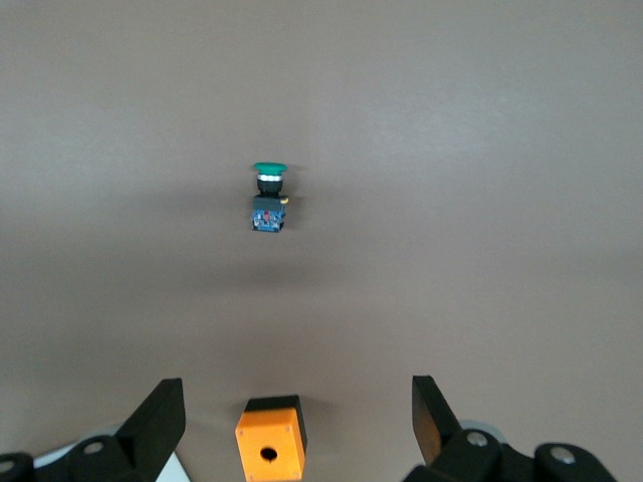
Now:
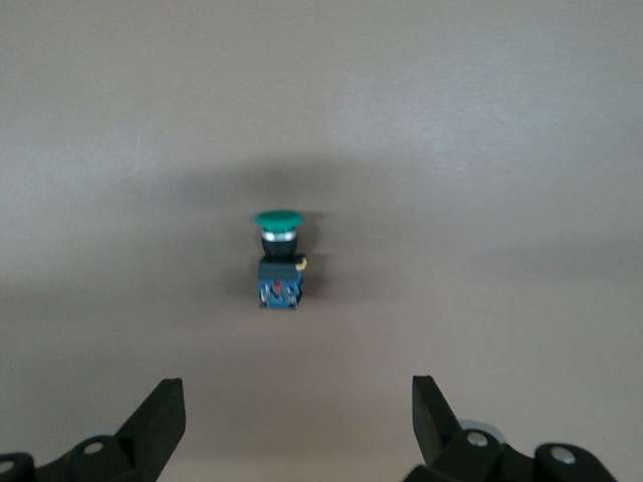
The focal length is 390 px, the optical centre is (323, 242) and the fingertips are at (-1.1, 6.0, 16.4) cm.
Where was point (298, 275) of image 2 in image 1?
[282, 208]
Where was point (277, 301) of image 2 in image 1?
[266, 226]
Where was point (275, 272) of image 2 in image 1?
[265, 204]
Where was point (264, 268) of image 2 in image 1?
[258, 201]
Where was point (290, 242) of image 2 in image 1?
[278, 182]
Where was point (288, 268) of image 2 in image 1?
[275, 201]
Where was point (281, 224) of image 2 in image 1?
[273, 168]
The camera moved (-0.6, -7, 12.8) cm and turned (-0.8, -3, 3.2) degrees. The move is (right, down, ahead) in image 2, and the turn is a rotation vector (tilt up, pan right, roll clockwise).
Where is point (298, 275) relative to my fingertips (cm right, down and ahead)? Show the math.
In image 1: (282, 208)
Lens distortion: small
With the camera's turn undone = (282, 208) rotated by (0.8, 3, -3.2) degrees = (301, 204)
Disparity in y = 204 − 275 = -71 px
Pixels from centre = 204 − 242 = -38 px
Depth = (focal length × move down − pixels from centre × move ahead) / disparity = (390 × (-7) − (-38) × 12.8) / (-71) = (-2730 − (-486.4)) / (-71) = -2243.6 / (-71) = 31.6 cm
Right of the camera = (x − centre x) × depth / focal length = (298 − 323) × 31.6 / 390 = -2.0 cm
Down from the camera = (y − centre y) × depth / focal length = (275 − 242) × 31.6 / 390 = 2.7 cm
Offset = (right, down, depth) − fingertips = (-2.0, 2.7, 31.6) − (-1.1, 6.0, 16.4) = (-0.9, -3.3, 15.2) cm
Between the fingers? no
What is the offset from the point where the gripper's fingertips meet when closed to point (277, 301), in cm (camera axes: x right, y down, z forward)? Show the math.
In image 1: (266, 226)
Lens distortion: small
With the camera's turn undone = (266, 226) rotated by (0.8, 3, -3.2) degrees = (286, 223)
Disparity in y = 223 − 301 = -78 px
Pixels from centre = 223 − 242 = -19 px
Depth = (focal length × move down − pixels from centre × move ahead) / disparity = (390 × (-7) − (-19) × 12.8) / (-78) = (-2730 − (-243.2)) / (-78) = -2486.8 / (-78) = 31.9 cm
Right of the camera = (x − centre x) × depth / focal length = (277 − 323) × 31.9 / 390 = -3.8 cm
Down from the camera = (y − centre y) × depth / focal length = (301 − 242) × 31.9 / 390 = 4.8 cm
Offset = (right, down, depth) − fingertips = (-3.8, 4.8, 31.9) − (-1.1, 6.0, 16.4) = (-2.7, -1.2, 15.5) cm
Between the fingers? no
